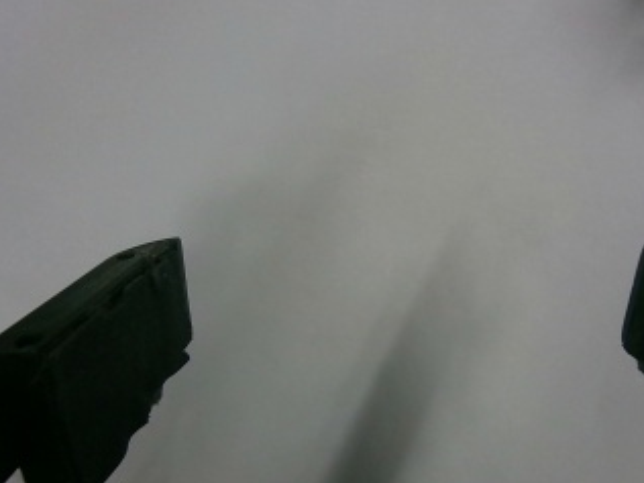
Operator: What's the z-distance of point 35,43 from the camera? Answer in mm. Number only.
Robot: 234
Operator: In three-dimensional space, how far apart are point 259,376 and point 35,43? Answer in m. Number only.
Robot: 0.201
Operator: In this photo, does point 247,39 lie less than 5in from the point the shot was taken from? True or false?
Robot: false
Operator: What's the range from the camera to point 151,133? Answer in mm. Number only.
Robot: 212
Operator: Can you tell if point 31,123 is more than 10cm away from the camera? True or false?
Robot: true
